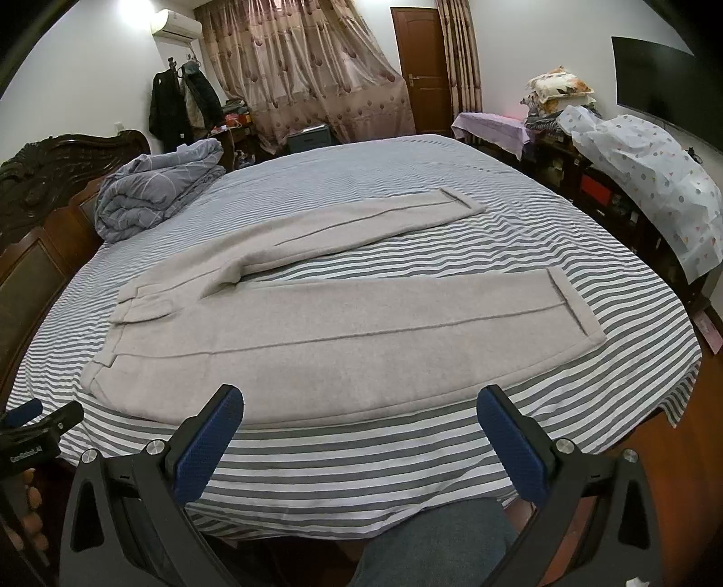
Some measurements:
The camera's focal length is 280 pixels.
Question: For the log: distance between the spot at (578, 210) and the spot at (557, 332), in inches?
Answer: About 20.3 inches

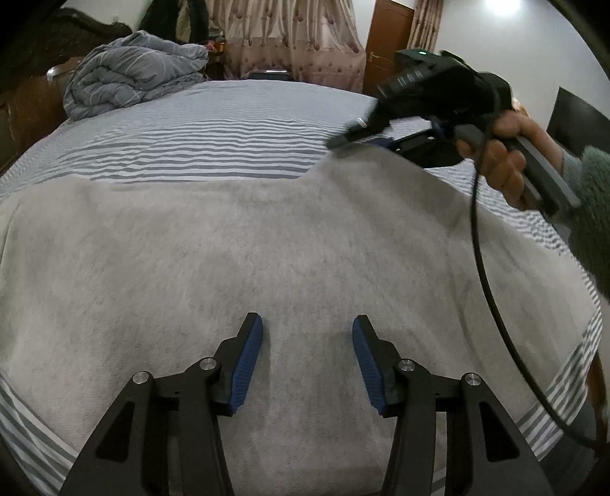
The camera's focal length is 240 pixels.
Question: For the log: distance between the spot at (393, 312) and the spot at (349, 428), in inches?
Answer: About 3.0 inches

